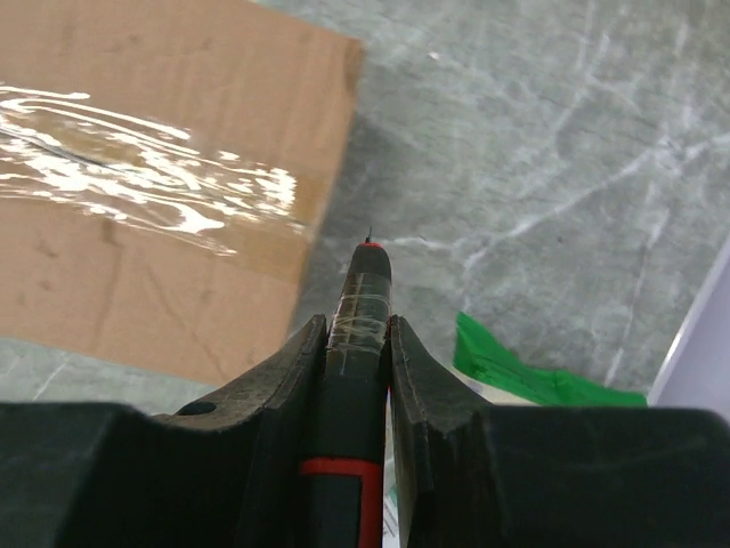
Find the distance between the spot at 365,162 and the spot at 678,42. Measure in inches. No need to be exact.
Roughly 9in in a straight line.
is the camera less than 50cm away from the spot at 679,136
Yep.
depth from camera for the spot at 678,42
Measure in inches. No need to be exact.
Depth: 12in.
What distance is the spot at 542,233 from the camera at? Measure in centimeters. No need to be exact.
Depth: 32cm.
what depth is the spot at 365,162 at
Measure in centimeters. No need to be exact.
It's roughly 30cm from the lens.
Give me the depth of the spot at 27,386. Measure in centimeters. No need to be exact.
The camera is 29cm from the spot at 27,386.
